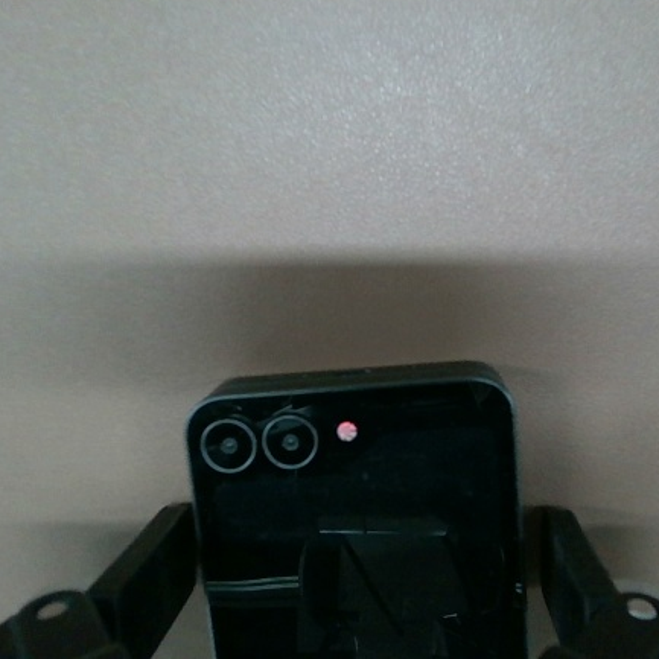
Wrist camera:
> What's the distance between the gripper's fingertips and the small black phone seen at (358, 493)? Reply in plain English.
The distance from the fingertips to the small black phone seen at (358, 493) is 4 cm.
